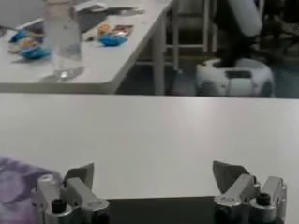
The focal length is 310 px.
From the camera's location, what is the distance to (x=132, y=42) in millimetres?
1001

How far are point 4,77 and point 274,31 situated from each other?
3370 millimetres

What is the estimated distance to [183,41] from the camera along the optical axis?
4.11 metres

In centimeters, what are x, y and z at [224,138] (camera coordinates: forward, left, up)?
(44.0, -10.8, -3.8)

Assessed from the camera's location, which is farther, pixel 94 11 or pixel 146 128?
pixel 94 11

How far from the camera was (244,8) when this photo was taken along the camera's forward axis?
2066mm

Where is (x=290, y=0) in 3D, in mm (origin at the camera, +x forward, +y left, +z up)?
(3408, -1559, 1232)

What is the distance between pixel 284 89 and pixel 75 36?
2.36 meters

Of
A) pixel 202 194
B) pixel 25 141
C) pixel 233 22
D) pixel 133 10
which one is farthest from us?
pixel 233 22

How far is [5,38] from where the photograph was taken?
1141mm

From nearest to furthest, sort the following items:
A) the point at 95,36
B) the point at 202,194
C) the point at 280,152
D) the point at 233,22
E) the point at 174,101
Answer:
the point at 202,194
the point at 280,152
the point at 174,101
the point at 95,36
the point at 233,22

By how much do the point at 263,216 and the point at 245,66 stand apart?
2302mm

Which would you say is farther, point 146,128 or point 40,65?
point 40,65

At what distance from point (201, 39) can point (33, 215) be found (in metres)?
4.03

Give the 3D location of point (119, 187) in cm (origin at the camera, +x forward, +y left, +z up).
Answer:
(35.8, 3.4, -8.7)

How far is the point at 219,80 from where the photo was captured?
2177 mm

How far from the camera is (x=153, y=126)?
48.3cm

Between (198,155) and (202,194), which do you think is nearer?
(202,194)

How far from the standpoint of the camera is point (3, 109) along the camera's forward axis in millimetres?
573

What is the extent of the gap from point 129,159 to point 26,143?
0.541ft

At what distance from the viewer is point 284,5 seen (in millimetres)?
3460

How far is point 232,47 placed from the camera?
2375 millimetres

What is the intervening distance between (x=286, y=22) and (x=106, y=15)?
9.267 feet
